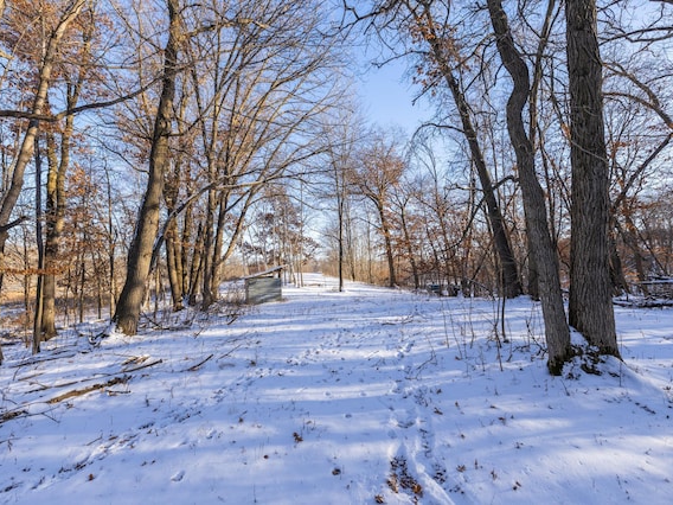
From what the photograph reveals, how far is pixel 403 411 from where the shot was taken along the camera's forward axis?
3.35 meters

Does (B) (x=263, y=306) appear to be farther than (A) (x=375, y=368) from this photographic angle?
Yes

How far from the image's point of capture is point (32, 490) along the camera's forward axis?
2306 millimetres

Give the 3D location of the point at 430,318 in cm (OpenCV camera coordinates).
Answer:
(219, 155, 776)

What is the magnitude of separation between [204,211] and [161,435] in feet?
47.3

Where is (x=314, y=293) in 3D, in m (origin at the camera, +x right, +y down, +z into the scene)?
(-1.23, 2.20, 17.37)

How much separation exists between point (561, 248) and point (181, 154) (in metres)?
16.0

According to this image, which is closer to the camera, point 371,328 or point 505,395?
point 505,395

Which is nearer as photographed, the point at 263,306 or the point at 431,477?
the point at 431,477

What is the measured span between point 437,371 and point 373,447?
1.87 meters

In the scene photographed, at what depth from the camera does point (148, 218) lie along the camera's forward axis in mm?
7038

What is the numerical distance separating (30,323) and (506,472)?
19.1 m

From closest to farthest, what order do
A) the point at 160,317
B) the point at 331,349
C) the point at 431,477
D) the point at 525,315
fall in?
1. the point at 431,477
2. the point at 331,349
3. the point at 525,315
4. the point at 160,317

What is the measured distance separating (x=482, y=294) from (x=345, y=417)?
12.4 metres

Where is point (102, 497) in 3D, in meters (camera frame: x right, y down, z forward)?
(-1.65, 1.72, 2.20)

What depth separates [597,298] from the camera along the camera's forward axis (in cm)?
378

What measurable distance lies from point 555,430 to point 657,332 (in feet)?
12.7

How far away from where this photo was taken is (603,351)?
3711mm

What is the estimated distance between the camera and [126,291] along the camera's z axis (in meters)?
6.76

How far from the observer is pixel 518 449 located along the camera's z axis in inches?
103

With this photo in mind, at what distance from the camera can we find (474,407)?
131 inches

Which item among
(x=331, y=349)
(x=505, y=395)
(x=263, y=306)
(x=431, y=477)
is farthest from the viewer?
(x=263, y=306)

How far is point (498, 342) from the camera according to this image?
4.52 meters
